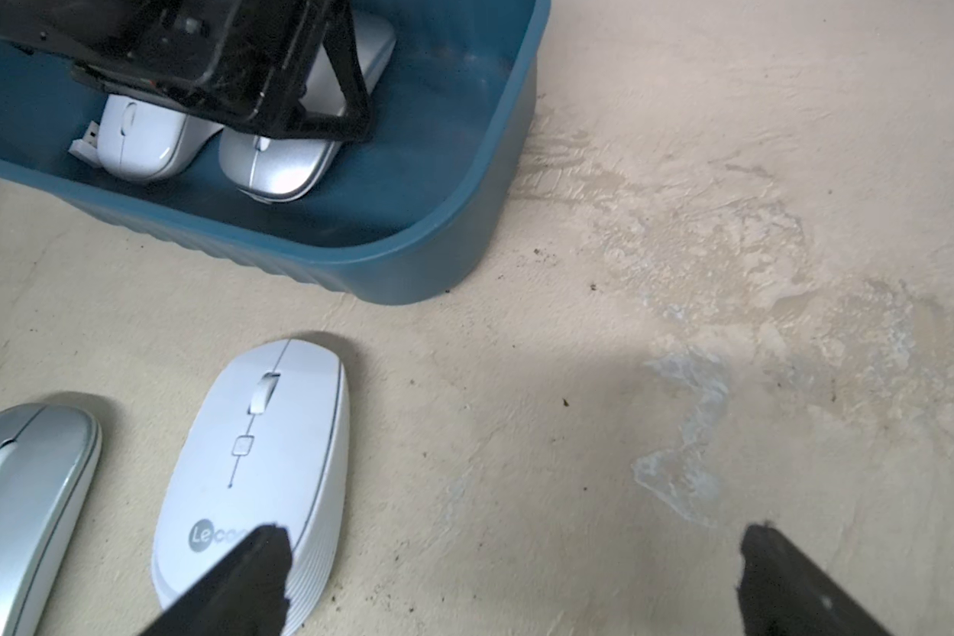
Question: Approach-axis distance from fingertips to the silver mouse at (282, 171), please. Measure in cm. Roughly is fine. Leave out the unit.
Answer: 18

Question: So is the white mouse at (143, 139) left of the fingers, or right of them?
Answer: left

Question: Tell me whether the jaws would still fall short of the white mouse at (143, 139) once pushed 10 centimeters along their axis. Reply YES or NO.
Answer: YES.

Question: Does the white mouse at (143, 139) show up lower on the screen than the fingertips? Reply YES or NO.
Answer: NO.

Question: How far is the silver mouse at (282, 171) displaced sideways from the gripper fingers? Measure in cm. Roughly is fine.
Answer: left by 11

